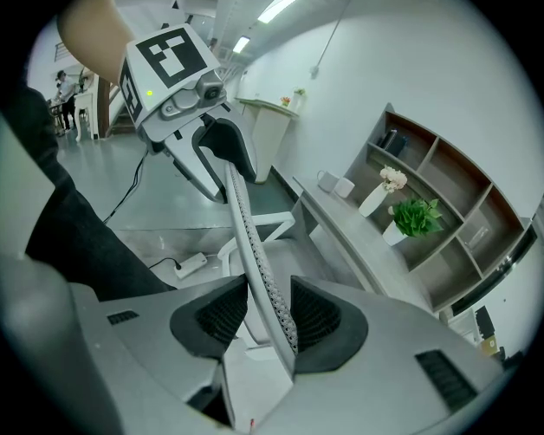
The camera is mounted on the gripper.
Q: What's the z-distance of the power strip at (191, 265) from the camera (m)? Tell me briefly.
A: Roughly 0.767 m.
Q: What depth would a depth sensor at the camera report for the surface at (302, 145) (m)? Tell me briefly.
A: It's roughly 1.171 m from the lens.
Q: Tell me how far into the scene the surface at (248, 111) sits, measured from the camera. Report lengths in m. Tell me briefly.
A: I'd say 1.289 m.
